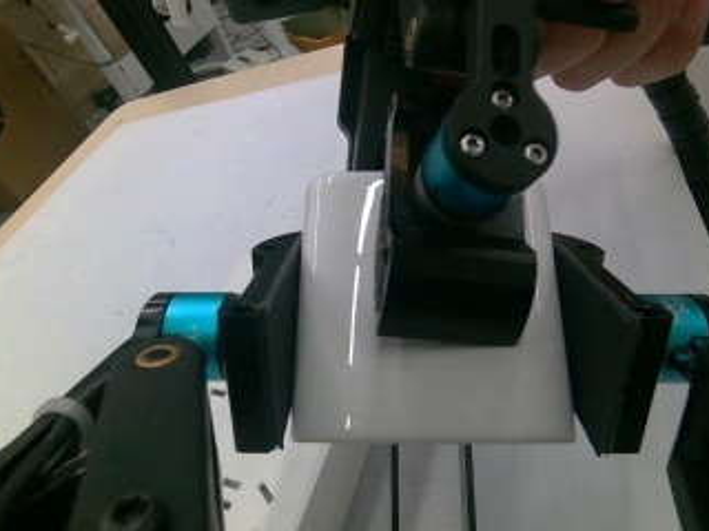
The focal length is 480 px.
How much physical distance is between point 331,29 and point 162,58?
2.973 feet

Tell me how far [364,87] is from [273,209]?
18.8 centimetres

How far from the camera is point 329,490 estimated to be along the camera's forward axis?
158 millimetres

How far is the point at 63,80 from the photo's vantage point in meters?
2.37

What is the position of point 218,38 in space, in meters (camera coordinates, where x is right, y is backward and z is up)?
(-0.678, -2.430, 1.136)

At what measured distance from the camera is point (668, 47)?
0.14 m

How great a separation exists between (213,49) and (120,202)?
233.7 centimetres

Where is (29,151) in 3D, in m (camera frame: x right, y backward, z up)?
(-1.443, -2.204, 0.509)

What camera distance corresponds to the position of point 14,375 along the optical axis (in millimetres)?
295

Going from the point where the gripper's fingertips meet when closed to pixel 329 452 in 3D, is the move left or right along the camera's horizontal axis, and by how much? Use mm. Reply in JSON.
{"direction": "left", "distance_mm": 24}

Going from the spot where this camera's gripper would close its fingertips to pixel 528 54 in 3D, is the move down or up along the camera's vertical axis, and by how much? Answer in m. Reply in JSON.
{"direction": "up", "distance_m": 0.046}

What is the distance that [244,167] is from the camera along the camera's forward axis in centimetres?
37.5

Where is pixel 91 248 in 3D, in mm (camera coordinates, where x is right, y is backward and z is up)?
(-195, -368, 13)

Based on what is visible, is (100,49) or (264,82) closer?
(264,82)

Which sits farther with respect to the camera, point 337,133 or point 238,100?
point 238,100

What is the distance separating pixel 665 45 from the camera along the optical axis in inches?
5.49

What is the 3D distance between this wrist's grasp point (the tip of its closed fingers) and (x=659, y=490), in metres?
0.10

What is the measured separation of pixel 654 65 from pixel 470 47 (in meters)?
0.10

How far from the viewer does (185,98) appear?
1.773 ft

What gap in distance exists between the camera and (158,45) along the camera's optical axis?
1261 mm

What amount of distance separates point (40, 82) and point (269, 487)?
269.8 centimetres

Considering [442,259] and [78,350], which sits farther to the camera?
[78,350]

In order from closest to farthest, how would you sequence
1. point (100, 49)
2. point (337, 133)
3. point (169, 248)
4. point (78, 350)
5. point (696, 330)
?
point (696, 330) < point (78, 350) < point (169, 248) < point (337, 133) < point (100, 49)

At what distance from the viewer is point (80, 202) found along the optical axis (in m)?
0.43

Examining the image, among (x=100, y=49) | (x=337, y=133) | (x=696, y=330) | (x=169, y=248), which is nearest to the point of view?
(x=696, y=330)

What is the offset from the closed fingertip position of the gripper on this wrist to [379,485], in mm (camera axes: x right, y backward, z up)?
(-6, -60, -72)
